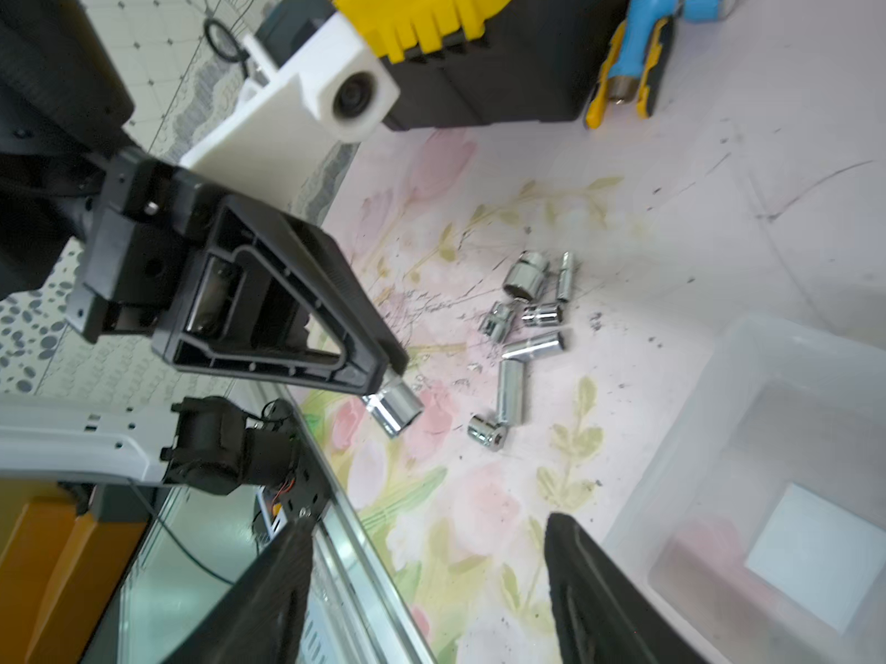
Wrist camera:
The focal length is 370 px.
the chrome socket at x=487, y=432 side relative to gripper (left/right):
Right.
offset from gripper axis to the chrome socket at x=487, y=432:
Right: 1.9 in and down: 4.5 in.
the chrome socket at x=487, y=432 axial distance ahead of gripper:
6.5 in.
